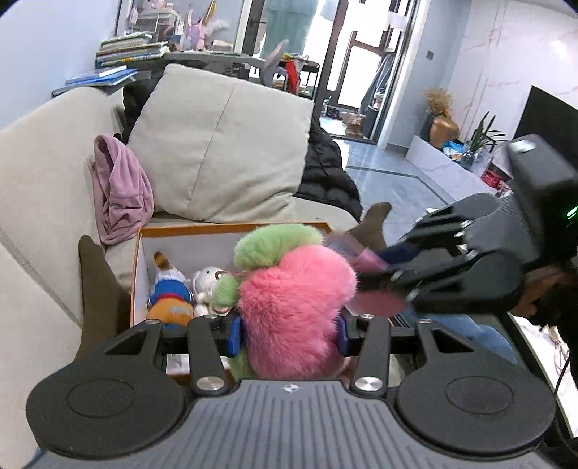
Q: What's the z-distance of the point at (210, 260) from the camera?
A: The distance between the lens and the point at (210, 260) is 0.406 metres.
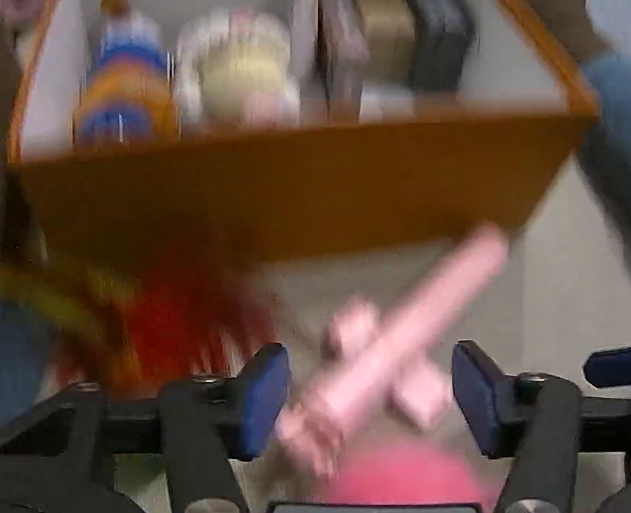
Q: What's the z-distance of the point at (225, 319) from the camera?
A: The distance between the lens and the point at (225, 319) is 0.290 metres.
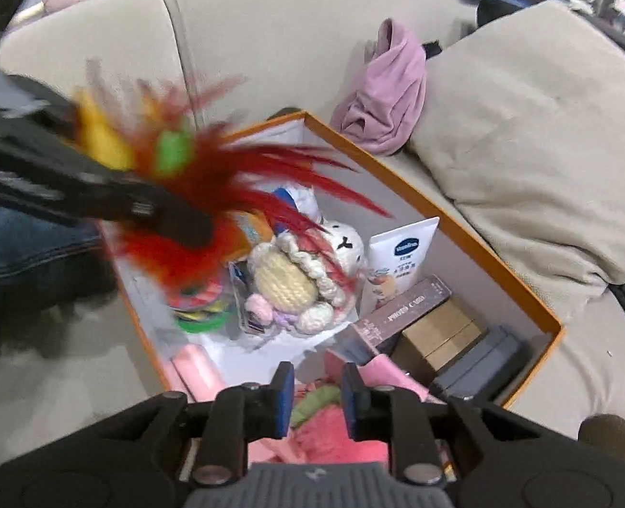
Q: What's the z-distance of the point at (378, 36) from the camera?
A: The distance between the lens and the point at (378, 36) is 0.463 metres.
